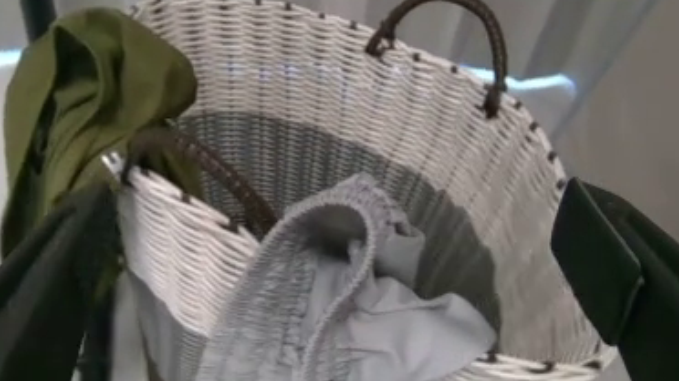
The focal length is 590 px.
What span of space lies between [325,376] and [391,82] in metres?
0.354

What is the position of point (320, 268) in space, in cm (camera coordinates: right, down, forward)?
(-1.1, 4.4, 32.7)

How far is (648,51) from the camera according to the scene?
109.2 cm

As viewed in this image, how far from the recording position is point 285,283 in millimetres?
318

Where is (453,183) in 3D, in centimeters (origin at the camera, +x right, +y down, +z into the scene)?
(11.4, -0.7, 61.2)

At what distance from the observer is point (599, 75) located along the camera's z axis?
1.193 m

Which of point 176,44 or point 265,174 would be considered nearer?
point 176,44

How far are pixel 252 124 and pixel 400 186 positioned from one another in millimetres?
194

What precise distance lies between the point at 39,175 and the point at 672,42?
104.0cm

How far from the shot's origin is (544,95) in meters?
1.418

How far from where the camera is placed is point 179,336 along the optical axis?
1.474 feet

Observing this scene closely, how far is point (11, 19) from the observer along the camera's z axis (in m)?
1.129

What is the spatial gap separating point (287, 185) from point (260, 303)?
445mm

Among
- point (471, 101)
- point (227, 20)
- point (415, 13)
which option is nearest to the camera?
point (471, 101)

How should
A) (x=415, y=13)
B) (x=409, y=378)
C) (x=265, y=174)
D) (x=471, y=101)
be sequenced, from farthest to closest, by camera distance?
1. (x=415, y=13)
2. (x=265, y=174)
3. (x=471, y=101)
4. (x=409, y=378)

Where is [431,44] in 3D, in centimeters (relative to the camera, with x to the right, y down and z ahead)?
(19.0, -30.6, 127.2)

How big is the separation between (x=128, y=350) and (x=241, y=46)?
17.30 inches

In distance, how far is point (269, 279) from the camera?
31.1 centimetres

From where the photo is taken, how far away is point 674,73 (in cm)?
103.8

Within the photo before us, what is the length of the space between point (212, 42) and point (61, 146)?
1.043 feet

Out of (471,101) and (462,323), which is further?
(471,101)

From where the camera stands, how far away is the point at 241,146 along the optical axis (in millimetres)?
726

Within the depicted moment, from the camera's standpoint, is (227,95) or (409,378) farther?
(227,95)
